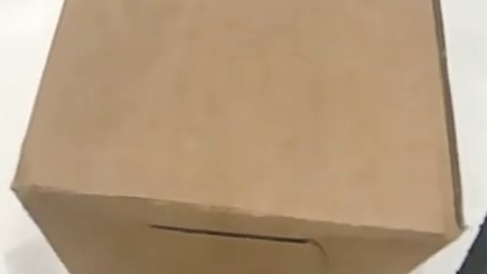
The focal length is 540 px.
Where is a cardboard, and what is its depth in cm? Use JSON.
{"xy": [242, 128], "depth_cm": 10.3}
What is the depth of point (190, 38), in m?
0.113
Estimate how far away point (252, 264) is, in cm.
12.1
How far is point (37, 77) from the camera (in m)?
0.200
